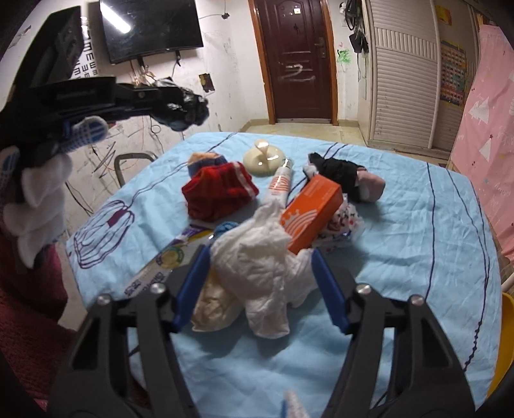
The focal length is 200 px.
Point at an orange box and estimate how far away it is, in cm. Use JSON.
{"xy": [316, 204], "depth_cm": 13.7}
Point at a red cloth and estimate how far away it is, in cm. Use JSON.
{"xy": [222, 189], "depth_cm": 19.7}
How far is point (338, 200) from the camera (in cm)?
14.3
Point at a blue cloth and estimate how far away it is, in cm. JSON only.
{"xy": [425, 240], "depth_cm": 14.2}
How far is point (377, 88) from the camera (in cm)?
133.4
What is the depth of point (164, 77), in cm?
106.1
